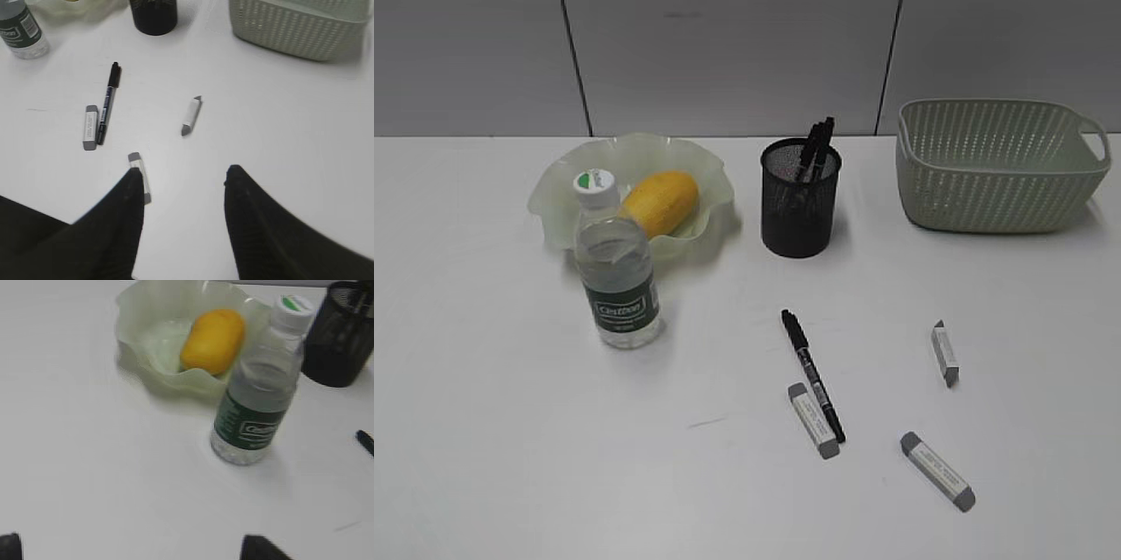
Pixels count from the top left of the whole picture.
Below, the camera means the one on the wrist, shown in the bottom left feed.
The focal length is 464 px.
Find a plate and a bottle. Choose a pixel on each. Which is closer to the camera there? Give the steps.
Plate: at (149, 323), depth ~ 61.1 cm
Bottle: at (259, 390), depth ~ 41.1 cm
Comparison: 41.1 < 61.1
Answer: bottle
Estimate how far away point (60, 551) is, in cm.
38.8
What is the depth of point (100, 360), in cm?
56.8
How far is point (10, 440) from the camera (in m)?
0.463
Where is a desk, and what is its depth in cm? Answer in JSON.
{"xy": [4, 423], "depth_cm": 47.8}
